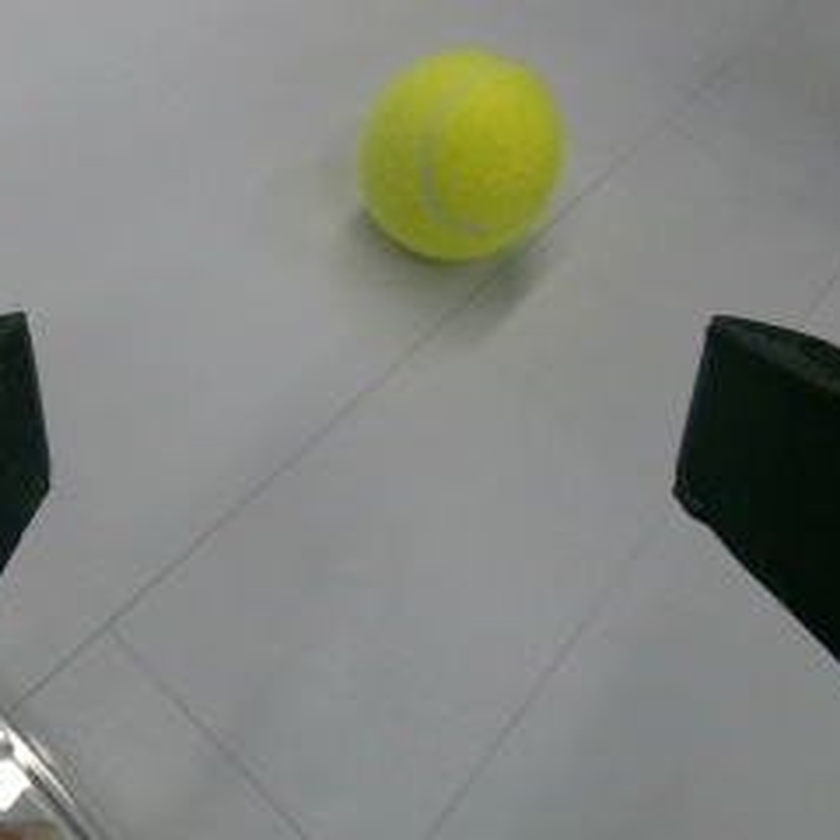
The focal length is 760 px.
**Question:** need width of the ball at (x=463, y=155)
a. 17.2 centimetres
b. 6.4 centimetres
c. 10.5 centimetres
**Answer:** b

